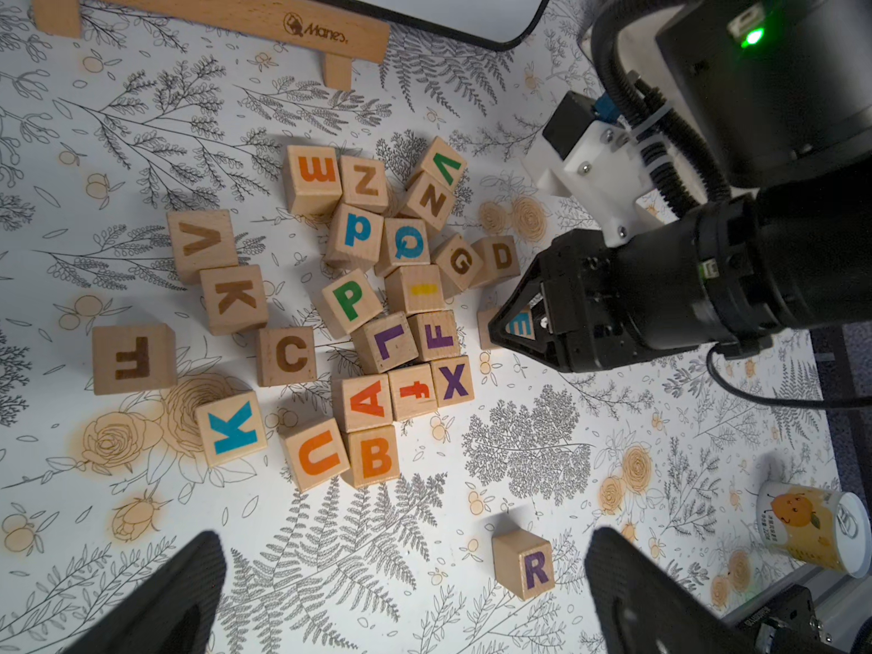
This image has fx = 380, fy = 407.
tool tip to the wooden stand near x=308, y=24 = 0.252 meters
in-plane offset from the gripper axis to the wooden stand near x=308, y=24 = left: 0.053 meters, up: 0.138 meters
